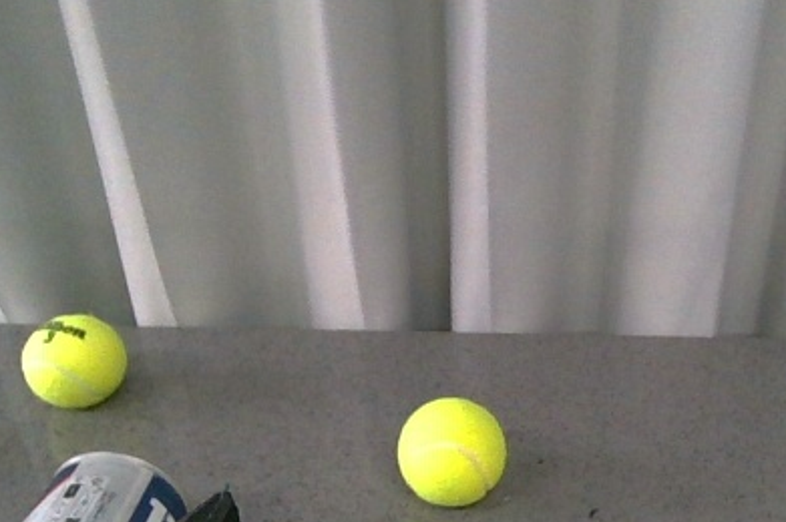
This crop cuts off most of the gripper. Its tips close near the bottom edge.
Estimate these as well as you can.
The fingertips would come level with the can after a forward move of 23 centimetres.
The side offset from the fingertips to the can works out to 21 centimetres left.
